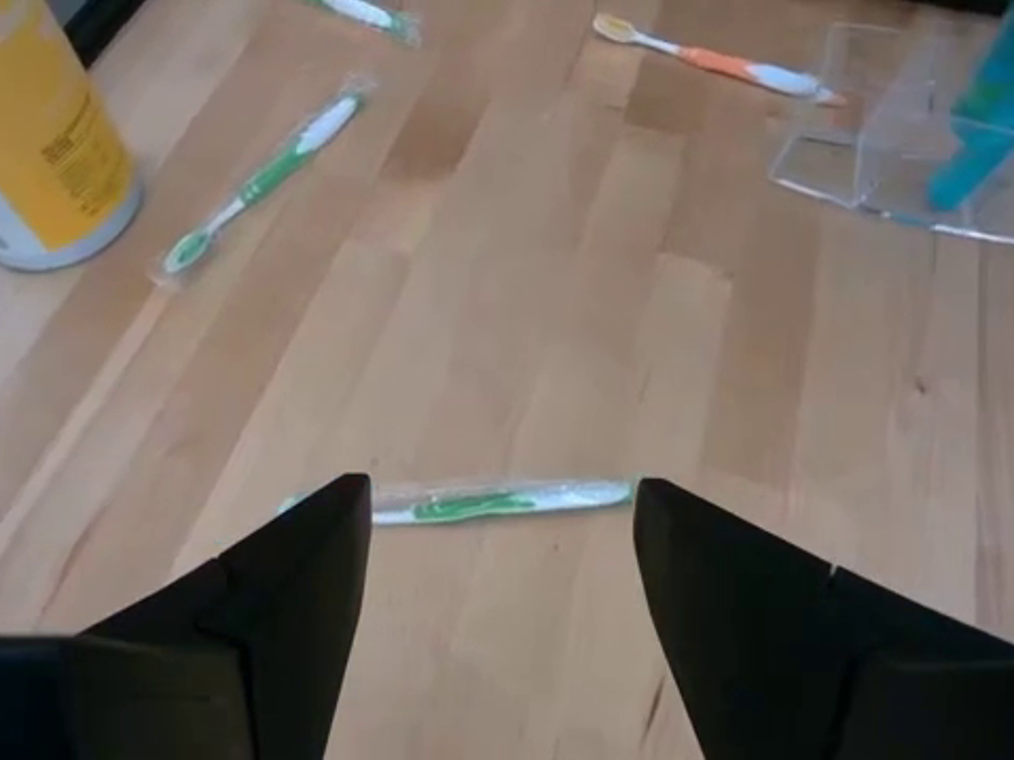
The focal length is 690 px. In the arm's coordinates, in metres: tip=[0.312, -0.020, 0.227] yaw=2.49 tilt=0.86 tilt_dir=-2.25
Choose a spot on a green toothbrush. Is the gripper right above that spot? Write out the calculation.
Green toothbrush: pixel (314, 136)
Spot straight below the gripper: (446, 676)
Gap right in the image: about -0.086 m
Gap up in the image: about 0.334 m
Image right, in the arm's axes = (cos(yaw), sin(yaw)) = (cos(2.49), sin(2.49)) = (-0.795, 0.606)
Image up, in the arm's axes = (-sin(yaw), cos(yaw)) = (-0.606, -0.795)
Move = gap right * image right + gap up * image up = -0.086 * (-0.795, 0.606) + 0.334 * (-0.606, -0.795) = (-0.134, -0.318) m
New position = tip + move = (0.312, -0.020) + (-0.134, -0.318) = (0.178, -0.338) m
Length of the move = sqrt((-0.134)^2 + (-0.318)^2) = 0.345 m
Lined up (within 0.02 m)? 0.345 >= 0.02, so no
